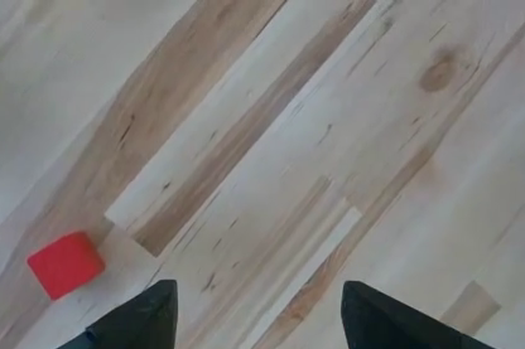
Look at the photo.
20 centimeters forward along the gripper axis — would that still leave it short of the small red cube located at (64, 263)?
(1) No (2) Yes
(1) No

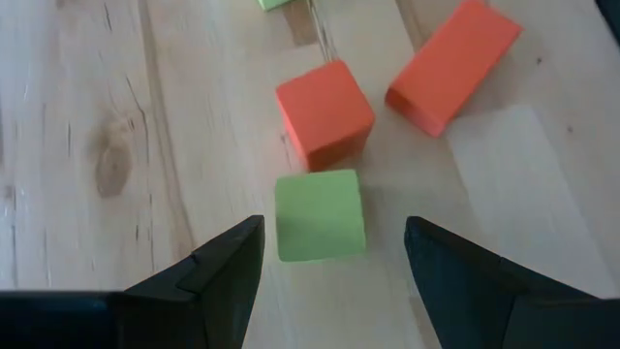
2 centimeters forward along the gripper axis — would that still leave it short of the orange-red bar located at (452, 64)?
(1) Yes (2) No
(1) Yes

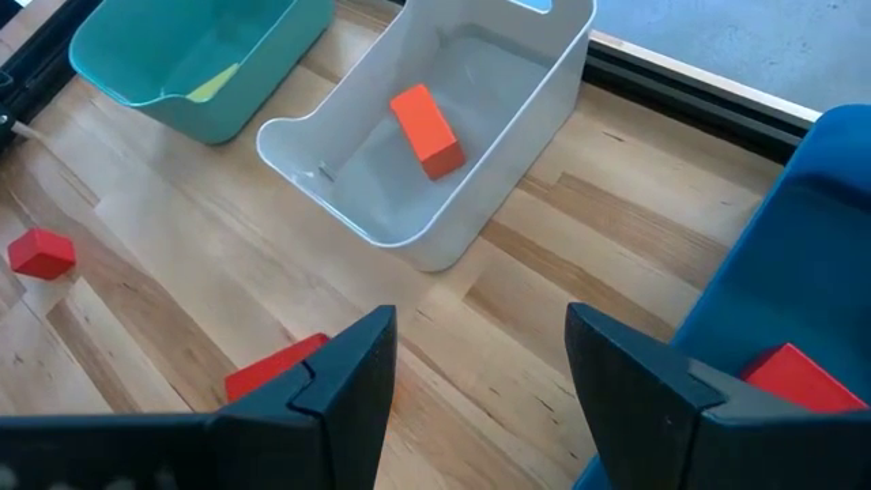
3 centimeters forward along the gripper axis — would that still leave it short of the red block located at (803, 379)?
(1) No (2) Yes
(2) Yes

